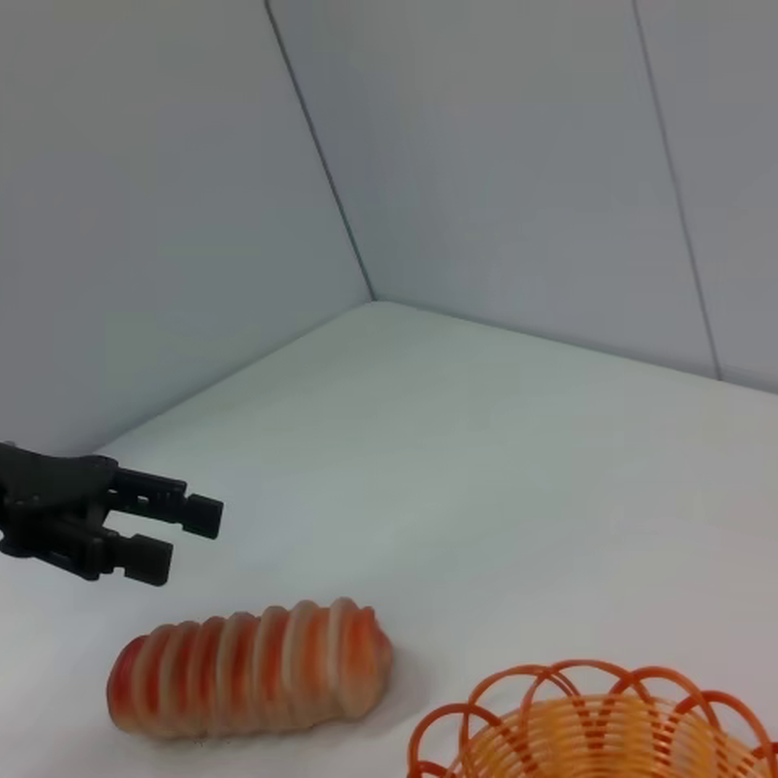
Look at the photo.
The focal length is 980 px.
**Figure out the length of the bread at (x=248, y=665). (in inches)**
Looks like 6.1 in.

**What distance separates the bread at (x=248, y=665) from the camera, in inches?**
The bread at (x=248, y=665) sits about 19.3 in away.

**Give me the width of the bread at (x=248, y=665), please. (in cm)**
My estimate is 6.2 cm.

